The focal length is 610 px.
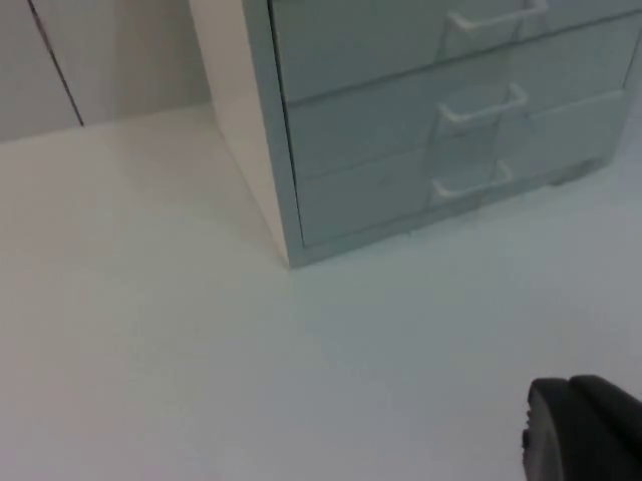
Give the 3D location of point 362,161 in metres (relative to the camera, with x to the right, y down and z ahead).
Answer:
(0.030, -0.072, 0.494)

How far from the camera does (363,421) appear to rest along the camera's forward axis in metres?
0.44

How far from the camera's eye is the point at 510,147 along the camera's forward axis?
0.55 m

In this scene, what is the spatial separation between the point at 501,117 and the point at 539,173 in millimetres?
101

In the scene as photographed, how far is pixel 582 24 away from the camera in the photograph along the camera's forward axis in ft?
1.60

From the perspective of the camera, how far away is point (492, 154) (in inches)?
21.64

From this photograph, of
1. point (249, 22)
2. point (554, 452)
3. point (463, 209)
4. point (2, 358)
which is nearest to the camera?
point (554, 452)

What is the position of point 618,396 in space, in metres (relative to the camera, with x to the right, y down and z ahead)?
(0.051, 0.025, 0.107)

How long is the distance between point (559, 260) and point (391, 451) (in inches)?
9.33

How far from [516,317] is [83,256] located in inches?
15.51

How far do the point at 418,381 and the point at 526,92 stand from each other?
25.4cm

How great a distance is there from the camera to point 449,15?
428mm

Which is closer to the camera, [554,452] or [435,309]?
[554,452]

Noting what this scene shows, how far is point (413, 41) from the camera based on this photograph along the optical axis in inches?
16.98

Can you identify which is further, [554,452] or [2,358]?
[2,358]

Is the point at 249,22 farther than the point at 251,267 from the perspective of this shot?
No

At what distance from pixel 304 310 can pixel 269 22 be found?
238mm

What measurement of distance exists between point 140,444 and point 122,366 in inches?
2.90

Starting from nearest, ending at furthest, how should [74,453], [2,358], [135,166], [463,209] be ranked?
1. [74,453]
2. [2,358]
3. [463,209]
4. [135,166]

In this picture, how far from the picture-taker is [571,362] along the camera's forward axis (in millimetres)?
469

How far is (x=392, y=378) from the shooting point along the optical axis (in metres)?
0.47

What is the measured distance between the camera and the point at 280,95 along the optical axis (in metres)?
0.42

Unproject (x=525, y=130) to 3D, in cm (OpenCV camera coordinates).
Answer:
(17.7, -10.7, 54.6)
